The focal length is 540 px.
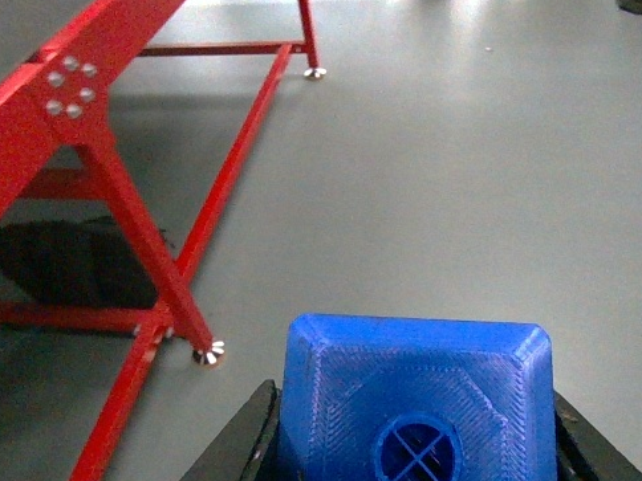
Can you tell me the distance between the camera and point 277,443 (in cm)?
8.0

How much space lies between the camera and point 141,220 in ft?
3.313

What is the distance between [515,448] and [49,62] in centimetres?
84.8

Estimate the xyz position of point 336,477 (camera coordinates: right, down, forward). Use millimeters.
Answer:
(2, 34, 75)

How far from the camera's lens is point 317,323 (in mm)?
82

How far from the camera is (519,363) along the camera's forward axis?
75 mm

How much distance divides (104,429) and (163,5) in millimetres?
835

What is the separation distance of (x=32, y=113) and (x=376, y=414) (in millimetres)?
799

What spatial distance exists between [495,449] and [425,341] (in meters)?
0.018

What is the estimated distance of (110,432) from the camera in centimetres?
108.6

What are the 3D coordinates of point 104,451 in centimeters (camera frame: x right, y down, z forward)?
(-42.3, 41.5, 106.6)

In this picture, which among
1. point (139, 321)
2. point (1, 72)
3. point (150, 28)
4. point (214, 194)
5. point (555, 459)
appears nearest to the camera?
point (555, 459)

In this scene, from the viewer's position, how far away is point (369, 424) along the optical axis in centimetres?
7.6

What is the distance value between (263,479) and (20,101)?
2.566 feet

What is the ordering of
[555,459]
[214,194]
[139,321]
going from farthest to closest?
[214,194] > [139,321] > [555,459]

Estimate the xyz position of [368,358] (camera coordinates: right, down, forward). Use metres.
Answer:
(0.007, 0.017, 0.077)

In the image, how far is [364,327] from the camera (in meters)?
0.082

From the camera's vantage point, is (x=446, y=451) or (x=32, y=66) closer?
(x=446, y=451)

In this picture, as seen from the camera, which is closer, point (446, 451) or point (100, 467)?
point (446, 451)

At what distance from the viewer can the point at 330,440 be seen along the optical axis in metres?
0.077

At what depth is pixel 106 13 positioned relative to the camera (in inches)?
35.26

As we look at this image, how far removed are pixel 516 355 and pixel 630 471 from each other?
23 mm
